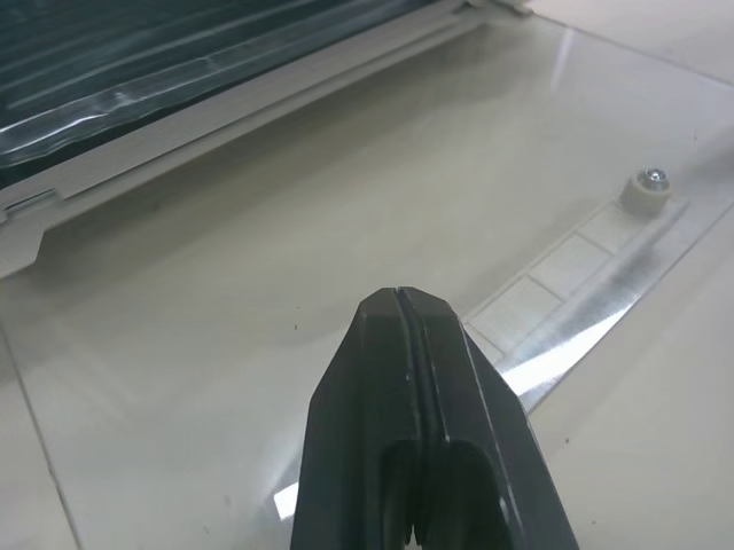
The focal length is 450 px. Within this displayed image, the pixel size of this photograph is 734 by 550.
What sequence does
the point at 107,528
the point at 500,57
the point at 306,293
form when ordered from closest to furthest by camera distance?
1. the point at 107,528
2. the point at 306,293
3. the point at 500,57

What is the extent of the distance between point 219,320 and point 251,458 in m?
0.05

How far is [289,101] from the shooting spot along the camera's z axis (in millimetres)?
183

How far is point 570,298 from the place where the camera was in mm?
143

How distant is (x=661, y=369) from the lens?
12.6cm

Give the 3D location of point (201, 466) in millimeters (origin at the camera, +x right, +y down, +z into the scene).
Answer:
(-45, 52, 123)

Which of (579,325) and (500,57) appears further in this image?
(500,57)

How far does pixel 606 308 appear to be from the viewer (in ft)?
0.46

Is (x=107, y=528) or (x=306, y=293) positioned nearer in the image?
(x=107, y=528)

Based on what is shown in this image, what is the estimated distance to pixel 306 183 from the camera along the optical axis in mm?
191

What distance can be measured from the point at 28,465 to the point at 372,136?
17.5 cm

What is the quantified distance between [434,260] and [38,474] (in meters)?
0.14

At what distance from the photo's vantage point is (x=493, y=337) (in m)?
0.14

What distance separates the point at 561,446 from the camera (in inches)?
4.52

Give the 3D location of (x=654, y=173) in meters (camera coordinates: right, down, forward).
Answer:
(0.112, -0.041, 0.175)

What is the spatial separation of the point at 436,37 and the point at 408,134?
0.200 ft

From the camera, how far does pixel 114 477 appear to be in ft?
0.40

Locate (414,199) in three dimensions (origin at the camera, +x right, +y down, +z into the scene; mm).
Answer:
(19, -32, 186)

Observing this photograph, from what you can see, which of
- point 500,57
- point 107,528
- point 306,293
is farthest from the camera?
point 500,57

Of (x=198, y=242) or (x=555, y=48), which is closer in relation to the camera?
(x=198, y=242)

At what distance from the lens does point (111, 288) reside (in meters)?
0.17

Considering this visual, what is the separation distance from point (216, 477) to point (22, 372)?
8.4 centimetres

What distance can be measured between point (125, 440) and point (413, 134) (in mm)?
167
